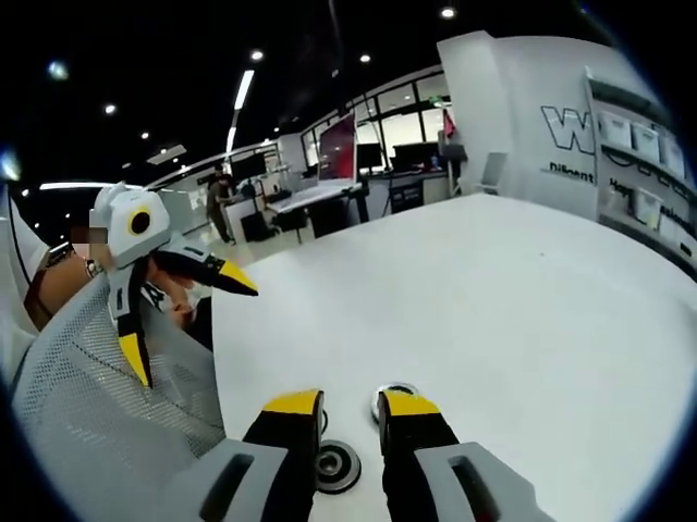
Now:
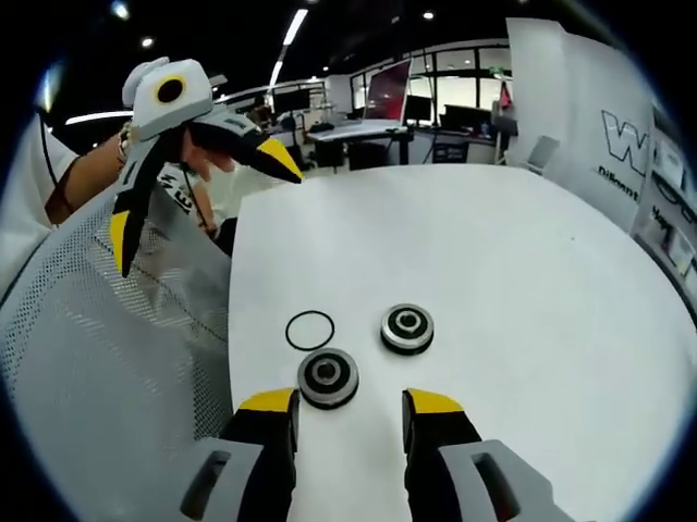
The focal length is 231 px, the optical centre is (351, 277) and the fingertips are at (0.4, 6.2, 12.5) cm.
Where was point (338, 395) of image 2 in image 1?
[342, 482]
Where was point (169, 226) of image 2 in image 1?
[147, 325]
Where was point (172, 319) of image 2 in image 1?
[168, 415]
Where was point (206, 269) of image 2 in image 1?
[190, 363]
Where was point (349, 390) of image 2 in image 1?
[352, 477]
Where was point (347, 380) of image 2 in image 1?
[350, 468]
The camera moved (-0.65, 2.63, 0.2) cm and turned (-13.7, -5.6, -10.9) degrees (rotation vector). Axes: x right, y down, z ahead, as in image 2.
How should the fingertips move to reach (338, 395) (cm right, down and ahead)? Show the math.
Same point in image 1: (342, 482)
Lens distortion: too large to triangulate
Depth ≈ 13.6 cm
Right of the camera ≈ -0.8 cm
Down from the camera ≈ 7.6 cm
From the fingertips = (right, down, depth) − fingertips = (-0.8, 7.6, 13.6) − (0.4, 6.2, 12.5) = (-1.2, 1.4, 1.1) cm
If I closed now, would that point be between the fingertips? maybe
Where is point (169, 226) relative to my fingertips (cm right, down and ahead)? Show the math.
Same point in image 1: (147, 325)
Lens distortion: too large to triangulate
Depth ≈ 20.2 cm
Right of the camera ≈ -21.1 cm
Down from the camera ≈ -5.9 cm
From the fingertips = (right, down, depth) − fingertips = (-21.1, -5.9, 20.2) − (0.4, 6.2, 12.5) = (-21.5, -12.1, 7.7) cm
If I closed now, would that point be between the fingertips? no
